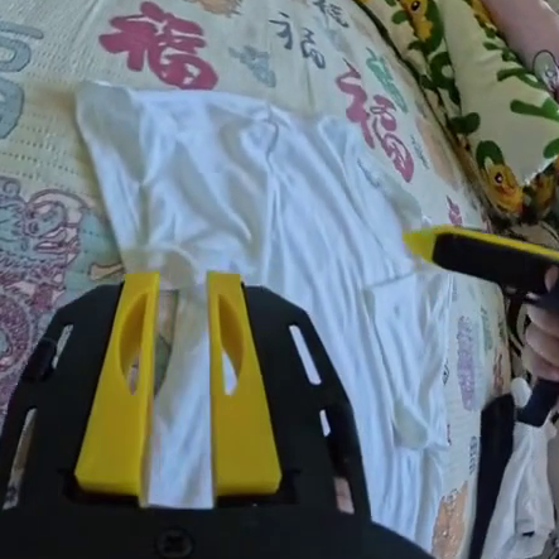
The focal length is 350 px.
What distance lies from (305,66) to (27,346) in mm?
485

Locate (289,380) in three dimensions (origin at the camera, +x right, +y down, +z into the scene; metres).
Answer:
(0.003, 0.024, 0.085)

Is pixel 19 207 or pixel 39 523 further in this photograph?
pixel 19 207

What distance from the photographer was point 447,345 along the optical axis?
533mm

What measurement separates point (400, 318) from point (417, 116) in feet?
1.80

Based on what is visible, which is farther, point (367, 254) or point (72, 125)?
point (367, 254)

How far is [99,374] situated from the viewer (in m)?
0.07

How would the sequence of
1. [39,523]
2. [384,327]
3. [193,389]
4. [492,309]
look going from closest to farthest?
[39,523] → [193,389] → [384,327] → [492,309]

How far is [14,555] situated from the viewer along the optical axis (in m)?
0.03

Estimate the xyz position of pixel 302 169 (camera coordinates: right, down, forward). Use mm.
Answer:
(27, -117, 375)

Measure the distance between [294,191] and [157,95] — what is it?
163mm

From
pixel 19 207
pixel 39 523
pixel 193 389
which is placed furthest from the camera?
pixel 193 389

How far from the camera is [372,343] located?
1.273 ft

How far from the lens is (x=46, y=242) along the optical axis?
18.1cm

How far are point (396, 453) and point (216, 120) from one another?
0.39 meters

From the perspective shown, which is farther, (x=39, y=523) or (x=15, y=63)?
(x=15, y=63)

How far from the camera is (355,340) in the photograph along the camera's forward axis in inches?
14.45

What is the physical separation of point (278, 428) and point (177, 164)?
24.0 cm

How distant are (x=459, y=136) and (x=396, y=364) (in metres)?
0.78

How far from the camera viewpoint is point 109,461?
5.9 centimetres

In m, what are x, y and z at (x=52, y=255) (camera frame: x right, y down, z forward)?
(-0.136, -0.014, 0.182)

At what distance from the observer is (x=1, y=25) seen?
0.589 ft

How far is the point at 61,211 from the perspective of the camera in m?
0.19
